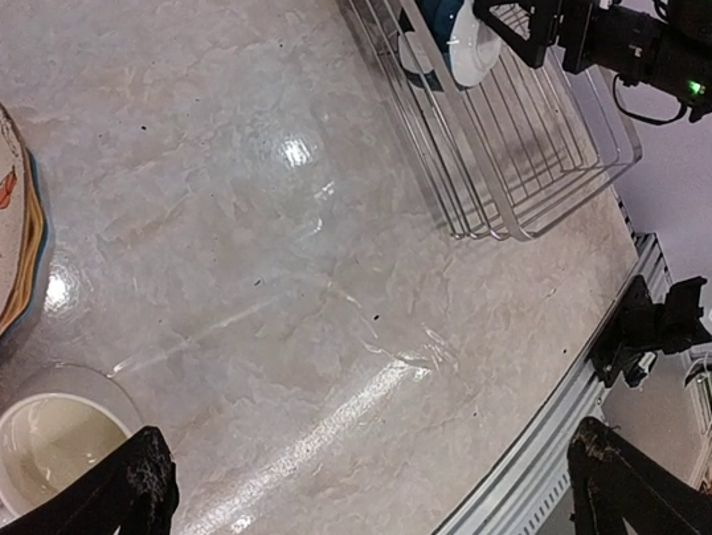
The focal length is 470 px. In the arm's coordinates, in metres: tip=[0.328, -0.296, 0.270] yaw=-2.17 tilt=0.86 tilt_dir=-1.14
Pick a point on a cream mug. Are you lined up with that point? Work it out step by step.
Cream mug: pixel (68, 416)
Going straight down, the gripper lands at: (183, 374)
Offset right in the picture ≈ -0.086 m
Offset up in the picture ≈ -0.034 m
Picture right, in the arm's axes = (cos(yaw), sin(yaw)) = (cos(-2.17), sin(-2.17)) = (-0.564, -0.826)
Picture up, in the arm's axes = (-sin(yaw), cos(yaw)) = (0.826, -0.564)
Move = offset right · picture right + offset up · picture up = -0.086 · (-0.564, -0.826) + (-0.034) · (0.826, -0.564) = (0.020, 0.090) m
New position = tip + move = (0.328, -0.296) + (0.020, 0.090) = (0.348, -0.206) m
Length of the move = √(0.020² + 0.090²) = 0.092 m
Lined up (within 0.02 m)? 0.092 ≥ 0.02, so no
